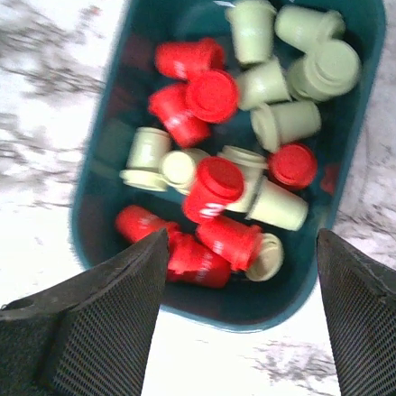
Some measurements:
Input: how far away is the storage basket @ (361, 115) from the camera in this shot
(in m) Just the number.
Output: 0.21
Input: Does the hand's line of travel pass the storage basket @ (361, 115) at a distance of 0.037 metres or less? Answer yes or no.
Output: No
